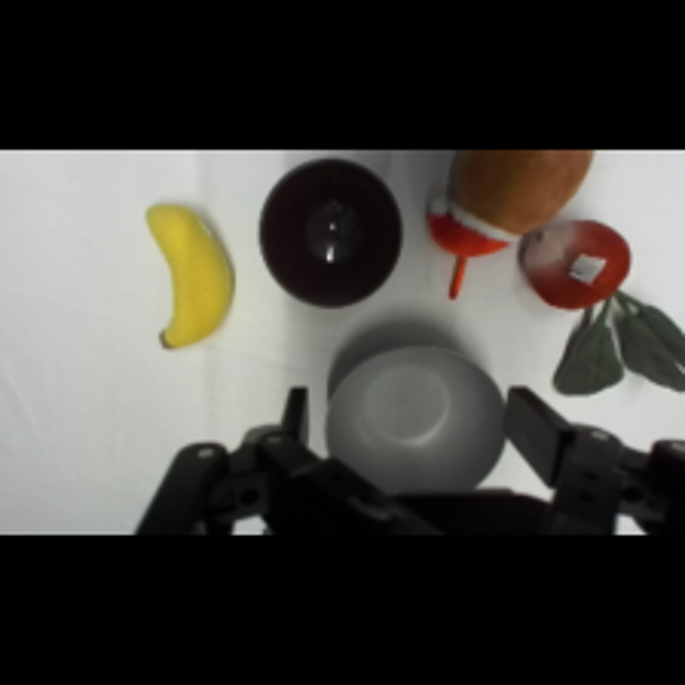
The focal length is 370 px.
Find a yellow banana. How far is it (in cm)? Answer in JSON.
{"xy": [194, 276], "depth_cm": 33.7}
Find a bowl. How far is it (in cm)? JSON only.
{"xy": [414, 417], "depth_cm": 42.0}
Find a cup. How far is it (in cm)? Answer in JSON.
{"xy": [331, 233], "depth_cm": 32.0}
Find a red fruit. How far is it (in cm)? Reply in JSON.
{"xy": [573, 261], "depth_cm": 30.4}
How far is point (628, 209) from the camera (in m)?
0.356
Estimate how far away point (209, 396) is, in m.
0.422
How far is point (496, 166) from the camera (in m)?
0.280
